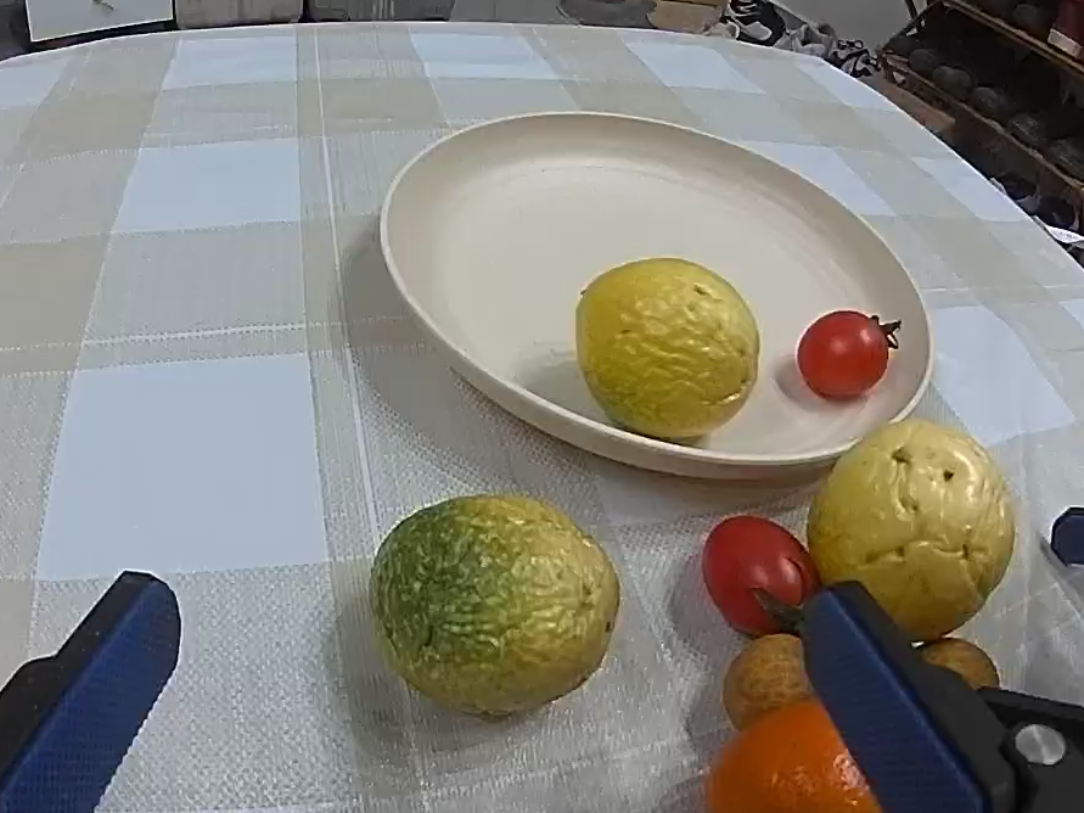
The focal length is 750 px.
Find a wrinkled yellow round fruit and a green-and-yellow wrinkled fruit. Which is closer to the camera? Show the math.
Wrinkled yellow round fruit: pixel (666, 338), depth ≈ 18.4 cm
Green-and-yellow wrinkled fruit: pixel (496, 601), depth ≈ 12.6 cm
Comparison: 12.6 < 18.4
Answer: green-and-yellow wrinkled fruit
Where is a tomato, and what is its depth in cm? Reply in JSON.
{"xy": [747, 553], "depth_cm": 16.2}
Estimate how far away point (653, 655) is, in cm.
16.5
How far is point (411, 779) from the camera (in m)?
0.138
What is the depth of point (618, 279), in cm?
19.5
